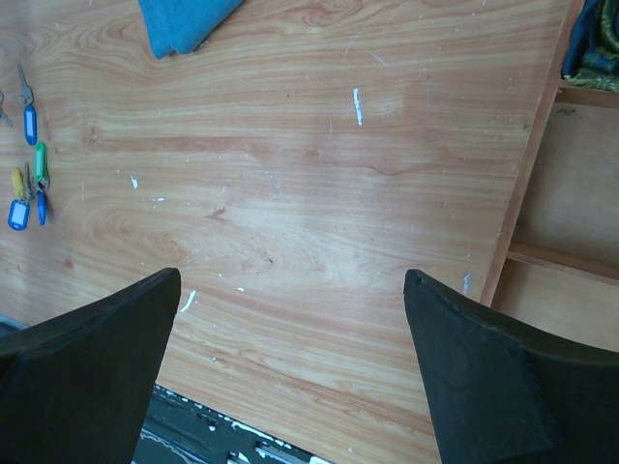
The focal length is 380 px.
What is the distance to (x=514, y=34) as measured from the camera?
218mm

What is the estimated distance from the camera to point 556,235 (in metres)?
0.219

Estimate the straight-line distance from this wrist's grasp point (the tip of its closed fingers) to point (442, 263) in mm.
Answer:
146

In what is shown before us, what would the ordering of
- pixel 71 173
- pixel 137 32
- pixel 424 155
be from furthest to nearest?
pixel 71 173 → pixel 137 32 → pixel 424 155

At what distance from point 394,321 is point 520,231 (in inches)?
4.20

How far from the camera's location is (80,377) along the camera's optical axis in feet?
0.277

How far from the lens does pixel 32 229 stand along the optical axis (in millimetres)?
507

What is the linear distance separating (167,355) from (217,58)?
1.002ft

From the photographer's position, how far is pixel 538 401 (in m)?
0.065

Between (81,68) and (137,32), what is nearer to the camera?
(137,32)

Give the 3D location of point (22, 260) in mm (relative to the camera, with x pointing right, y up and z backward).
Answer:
(-405, -44, -531)

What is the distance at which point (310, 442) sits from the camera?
0.331m

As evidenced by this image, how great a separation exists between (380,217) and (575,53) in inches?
5.65

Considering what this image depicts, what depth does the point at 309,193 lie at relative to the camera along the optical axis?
29.7cm

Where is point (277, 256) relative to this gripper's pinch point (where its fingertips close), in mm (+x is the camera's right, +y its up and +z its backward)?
(-19, -3, -171)

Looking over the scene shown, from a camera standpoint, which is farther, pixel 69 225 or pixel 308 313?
pixel 69 225

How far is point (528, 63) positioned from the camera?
0.216m

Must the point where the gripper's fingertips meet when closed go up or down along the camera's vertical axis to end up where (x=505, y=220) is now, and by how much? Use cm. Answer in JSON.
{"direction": "up", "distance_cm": 2.4}

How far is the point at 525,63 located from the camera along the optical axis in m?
0.217

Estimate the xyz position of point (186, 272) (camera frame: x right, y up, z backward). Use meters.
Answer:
(-0.120, -0.042, -0.375)

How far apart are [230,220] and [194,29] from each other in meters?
0.161

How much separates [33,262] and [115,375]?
0.533 m

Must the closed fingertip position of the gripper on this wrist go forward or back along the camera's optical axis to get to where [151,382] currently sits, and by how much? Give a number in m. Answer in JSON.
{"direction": "back", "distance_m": 0.026}

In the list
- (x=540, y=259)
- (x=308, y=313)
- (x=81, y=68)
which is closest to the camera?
(x=540, y=259)

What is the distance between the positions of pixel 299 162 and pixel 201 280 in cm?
15.7

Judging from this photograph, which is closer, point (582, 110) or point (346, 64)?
point (582, 110)

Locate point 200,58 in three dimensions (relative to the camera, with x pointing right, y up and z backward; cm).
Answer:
(-9.3, 15.1, -32.9)
